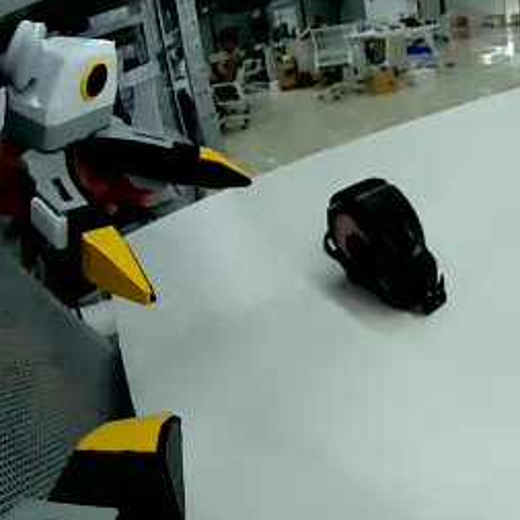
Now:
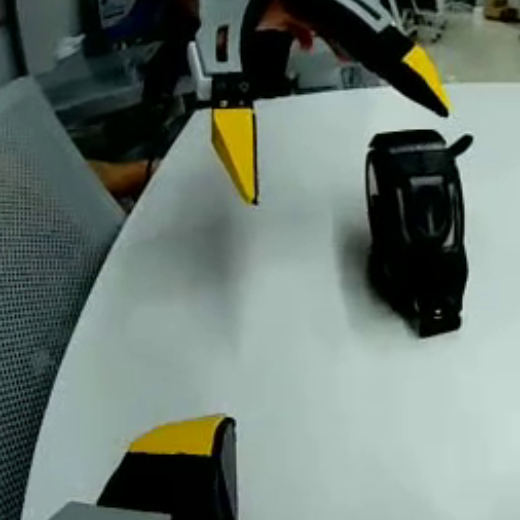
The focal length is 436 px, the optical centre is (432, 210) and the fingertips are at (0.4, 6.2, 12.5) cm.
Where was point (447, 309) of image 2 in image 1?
[434, 289]
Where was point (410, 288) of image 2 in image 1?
[407, 287]
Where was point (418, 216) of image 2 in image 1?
[399, 232]
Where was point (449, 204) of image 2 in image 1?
[411, 220]
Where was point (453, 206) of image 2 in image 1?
[413, 221]
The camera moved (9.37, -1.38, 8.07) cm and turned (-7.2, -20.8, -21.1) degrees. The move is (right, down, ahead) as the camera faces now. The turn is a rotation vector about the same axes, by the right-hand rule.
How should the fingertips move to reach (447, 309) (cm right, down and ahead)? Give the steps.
Match in image 1: (434, 289)
Lens distortion: small
Corrected for the turn = (434, 289) rotated by (7.2, 20.8, 21.1) degrees = (574, 262)
Disparity in x = 574 - 447 = 127 px
Pixels from centre = 574 - 432 = 142 px
Depth = (focal length * move right - pixels from centre * move ahead) / disparity = (436 * 9.37 - 142 * 8.07) / 127 = (4085.32 - 1145.94) / 127 = 2939.38 / 127 = 23.1 cm
Right of the camera = (x - centre x) * depth / focal length = (447 - 432) * 23.1 / 436 = 0.8 cm
Down from the camera = (y - centre y) * depth / focal length = (309 - 210) * 23.1 / 436 = 5.2 cm
From the fingertips = (right, down, depth) - fingertips = (0.8, 5.2, 23.1) - (0.4, 6.2, 12.5) = (0.4, -1.0, 10.6) cm
Between the fingers? no
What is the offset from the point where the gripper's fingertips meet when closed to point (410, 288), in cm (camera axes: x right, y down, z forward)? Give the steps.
Match in image 1: (407, 287)
Lens distortion: small
Corrected for the turn = (407, 287) rotated by (7.2, 20.8, 21.1) degrees = (548, 249)
Disparity in x = 548 - 410 = 138 px
Pixels from centre = 548 - 432 = 116 px
Depth = (focal length * move right - pixels from centre * move ahead) / disparity = (436 * 9.37 - 116 * 8.07) / 138 = (4085.32 - 936.12) / 138 = 3149.2 / 138 = 22.8 cm
Right of the camera = (x - centre x) * depth / focal length = (410 - 432) * 22.8 / 436 = -1.2 cm
Down from the camera = (y - centre y) * depth / focal length = (288 - 210) * 22.8 / 436 = 4.1 cm
From the fingertips = (right, down, depth) - fingertips = (-1.2, 4.1, 22.8) - (0.4, 6.2, 12.5) = (-1.6, -2.1, 10.3) cm
Between the fingers? no
